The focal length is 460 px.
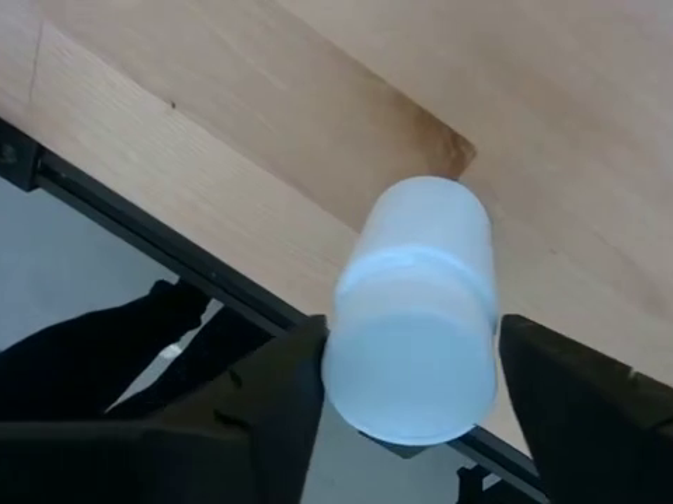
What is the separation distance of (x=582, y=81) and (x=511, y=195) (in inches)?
1.42

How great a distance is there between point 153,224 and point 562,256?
5.86 inches

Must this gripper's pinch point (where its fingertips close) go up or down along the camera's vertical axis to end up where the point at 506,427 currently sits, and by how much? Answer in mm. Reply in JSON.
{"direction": "down", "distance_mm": 54}

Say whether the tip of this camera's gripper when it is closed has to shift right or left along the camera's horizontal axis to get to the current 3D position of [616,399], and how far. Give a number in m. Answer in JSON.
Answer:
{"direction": "right", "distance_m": 0.022}

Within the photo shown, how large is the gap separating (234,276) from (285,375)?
4.45 inches

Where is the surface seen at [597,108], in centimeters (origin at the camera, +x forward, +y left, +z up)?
(11.8, -7.1, 3.9)

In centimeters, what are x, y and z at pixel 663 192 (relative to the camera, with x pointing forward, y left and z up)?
(12.3, -9.4, 1.7)

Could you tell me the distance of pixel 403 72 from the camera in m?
0.127

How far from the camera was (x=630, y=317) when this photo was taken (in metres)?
0.144

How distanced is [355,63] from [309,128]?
2.4cm

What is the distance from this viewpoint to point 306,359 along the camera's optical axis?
8.3 cm

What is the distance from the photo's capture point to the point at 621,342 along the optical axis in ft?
0.491

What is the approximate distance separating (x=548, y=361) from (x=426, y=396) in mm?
24

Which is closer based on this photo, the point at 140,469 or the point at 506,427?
the point at 140,469

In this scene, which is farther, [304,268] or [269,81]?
[304,268]

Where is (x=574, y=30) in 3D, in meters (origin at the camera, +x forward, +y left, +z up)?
(0.111, -0.060, 0.057)

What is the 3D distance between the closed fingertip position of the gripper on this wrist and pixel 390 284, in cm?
2.2

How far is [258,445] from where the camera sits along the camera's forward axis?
0.201ft

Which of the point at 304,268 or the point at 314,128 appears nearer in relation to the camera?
the point at 314,128

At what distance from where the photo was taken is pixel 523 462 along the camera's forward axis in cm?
19.0

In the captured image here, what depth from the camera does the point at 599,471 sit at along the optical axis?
6.5cm

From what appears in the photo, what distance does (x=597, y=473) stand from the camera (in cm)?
6.5

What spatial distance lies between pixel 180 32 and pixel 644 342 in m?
0.181

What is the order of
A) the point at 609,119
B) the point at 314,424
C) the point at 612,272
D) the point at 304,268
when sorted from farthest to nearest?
the point at 304,268 > the point at 612,272 > the point at 609,119 > the point at 314,424

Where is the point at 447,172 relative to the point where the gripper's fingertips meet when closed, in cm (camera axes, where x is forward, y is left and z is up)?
(3.0, -1.6, 4.4)

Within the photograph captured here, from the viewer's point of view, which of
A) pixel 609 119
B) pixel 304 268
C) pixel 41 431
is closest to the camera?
pixel 41 431

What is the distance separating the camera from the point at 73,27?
14.8 centimetres
